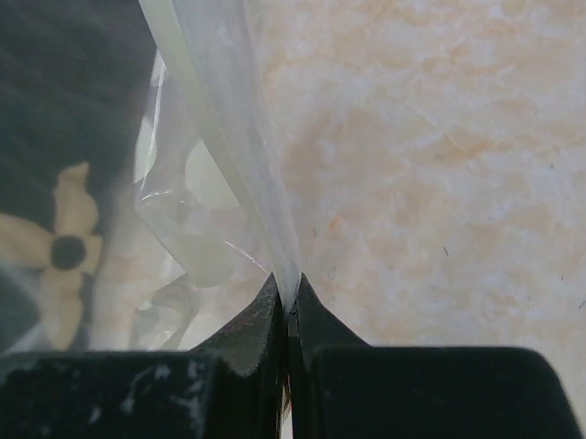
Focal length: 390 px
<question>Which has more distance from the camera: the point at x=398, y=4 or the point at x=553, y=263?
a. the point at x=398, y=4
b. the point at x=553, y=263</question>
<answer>a</answer>
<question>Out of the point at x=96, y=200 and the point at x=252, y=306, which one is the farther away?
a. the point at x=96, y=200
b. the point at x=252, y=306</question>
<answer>a</answer>
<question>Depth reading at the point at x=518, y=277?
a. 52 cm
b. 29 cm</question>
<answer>b</answer>
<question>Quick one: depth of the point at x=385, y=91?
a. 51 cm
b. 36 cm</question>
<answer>b</answer>
